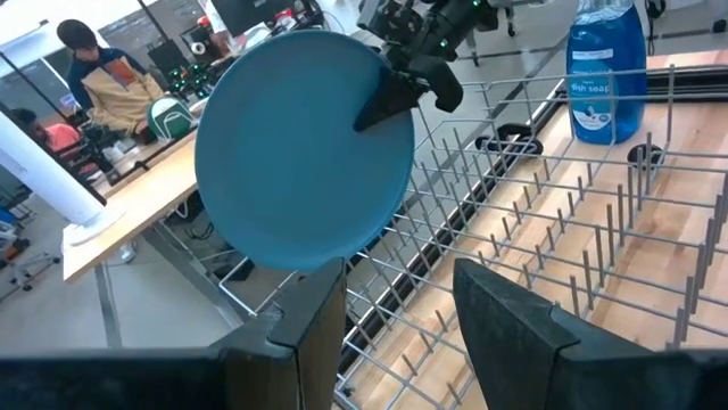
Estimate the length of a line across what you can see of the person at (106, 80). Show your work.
True size ≈ 51.3 cm
Endpoints: (85, 111), (125, 53)
Size in pixels = √((125 - 85)² + (111 - 53)²) = 70 px
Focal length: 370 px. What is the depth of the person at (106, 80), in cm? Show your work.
Distance from the camera = focal length · true size / size in pixels = 370 · 51.3 / 70 = 271.2 cm
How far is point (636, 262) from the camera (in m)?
0.446
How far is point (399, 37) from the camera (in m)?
0.400
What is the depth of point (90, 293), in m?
2.985
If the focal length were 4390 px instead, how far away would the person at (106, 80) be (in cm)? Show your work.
Distance from the camera = focal length · true size / size in pixels = 4390 · 51.3 / 70 = 3217.2 cm
